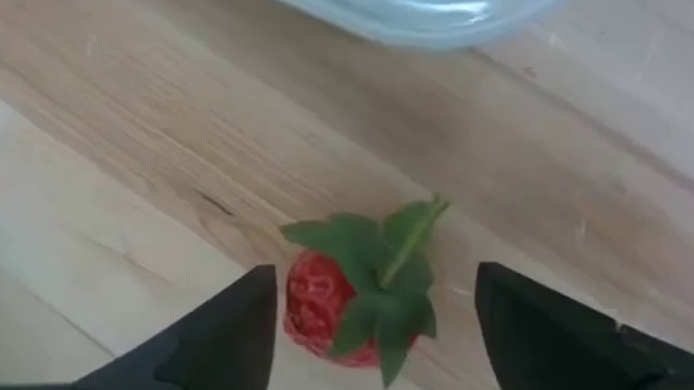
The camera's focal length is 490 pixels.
<question>Compare the depth of the red strawberry located at (338, 305) and the point at (147, 242). Which is farther? Answer in a sentence. Not visible? Then just say absent.</question>
<answer>The point at (147, 242) is farther.</answer>
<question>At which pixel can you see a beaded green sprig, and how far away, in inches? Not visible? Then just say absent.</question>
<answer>absent</answer>
<question>Which object lies further away from the lens, the point at (159, 21) or the point at (519, 387)? Answer in a sentence.</question>
<answer>My answer is the point at (159, 21).</answer>
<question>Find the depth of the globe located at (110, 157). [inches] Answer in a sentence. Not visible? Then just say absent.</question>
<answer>absent</answer>
